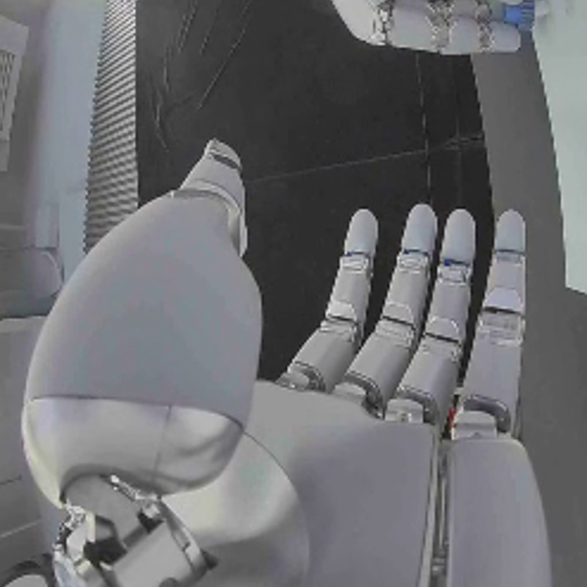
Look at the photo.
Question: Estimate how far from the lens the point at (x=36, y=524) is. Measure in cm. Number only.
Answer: 186.5

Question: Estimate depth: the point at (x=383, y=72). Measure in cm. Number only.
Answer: 69.6

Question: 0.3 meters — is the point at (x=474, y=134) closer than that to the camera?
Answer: no

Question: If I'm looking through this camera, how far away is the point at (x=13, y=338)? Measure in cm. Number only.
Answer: 160.7

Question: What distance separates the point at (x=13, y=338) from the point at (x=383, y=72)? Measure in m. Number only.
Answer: 2.313

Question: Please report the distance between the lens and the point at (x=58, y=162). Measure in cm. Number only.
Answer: 153.1

